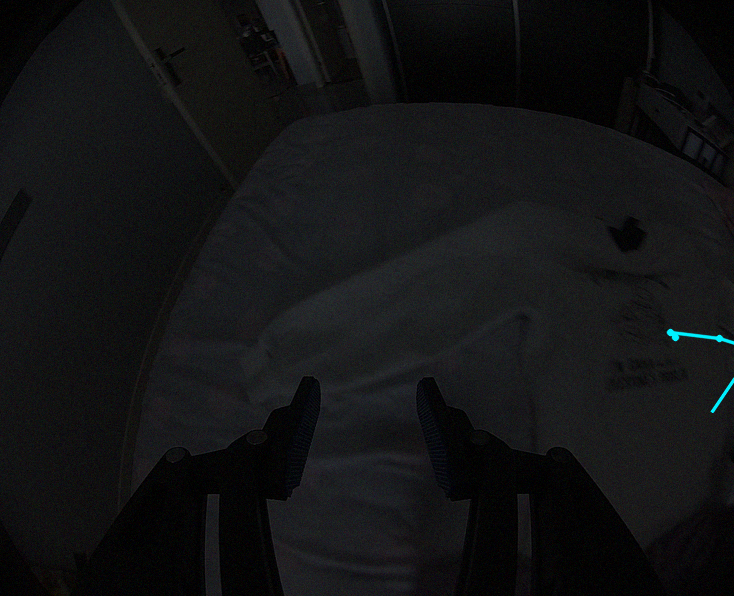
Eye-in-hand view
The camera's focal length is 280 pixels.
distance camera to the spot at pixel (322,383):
394 mm
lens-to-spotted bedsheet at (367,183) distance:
553 mm
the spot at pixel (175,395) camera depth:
448 mm
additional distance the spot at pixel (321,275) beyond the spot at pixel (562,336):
147 mm
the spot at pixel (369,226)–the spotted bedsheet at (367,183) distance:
128 mm
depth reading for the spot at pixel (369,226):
497 mm
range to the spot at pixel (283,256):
520 mm
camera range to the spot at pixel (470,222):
446 mm
